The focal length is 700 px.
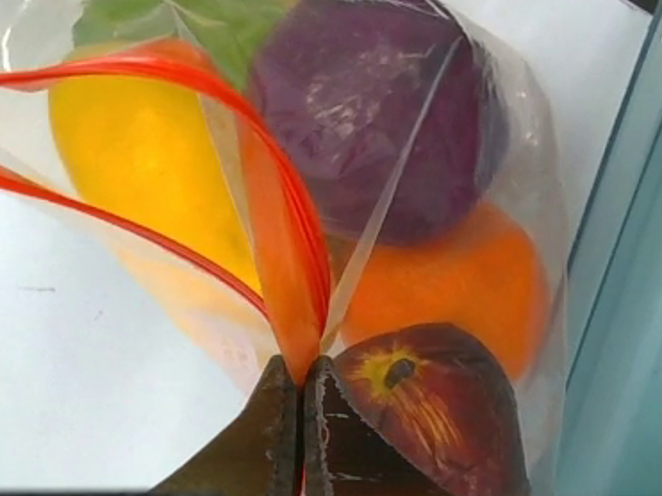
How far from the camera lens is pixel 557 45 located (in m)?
0.299

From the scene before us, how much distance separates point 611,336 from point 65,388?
1.096 ft

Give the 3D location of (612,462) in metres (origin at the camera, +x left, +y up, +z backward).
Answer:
(-0.127, -0.097, -0.311)

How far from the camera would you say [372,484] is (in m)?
0.081

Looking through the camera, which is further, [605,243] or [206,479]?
[605,243]

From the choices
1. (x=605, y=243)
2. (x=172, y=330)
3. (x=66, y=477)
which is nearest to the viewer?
(x=605, y=243)

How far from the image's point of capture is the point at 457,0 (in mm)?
313

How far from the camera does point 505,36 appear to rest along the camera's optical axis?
12.10 inches

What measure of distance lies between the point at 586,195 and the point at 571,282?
38 millimetres

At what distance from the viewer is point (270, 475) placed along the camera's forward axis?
85 mm

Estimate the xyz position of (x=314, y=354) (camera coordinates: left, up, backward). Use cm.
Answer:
(0.3, -2.1, -13.5)

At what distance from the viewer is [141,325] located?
0.414 m

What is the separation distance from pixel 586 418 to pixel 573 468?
2.5 centimetres

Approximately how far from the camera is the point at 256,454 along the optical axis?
0.092m

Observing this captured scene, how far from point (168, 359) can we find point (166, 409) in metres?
0.033

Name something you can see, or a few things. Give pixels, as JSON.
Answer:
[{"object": "zipper", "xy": [134, 63]}]

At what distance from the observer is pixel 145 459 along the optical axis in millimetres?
430

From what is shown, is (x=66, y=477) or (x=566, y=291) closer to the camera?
(x=566, y=291)
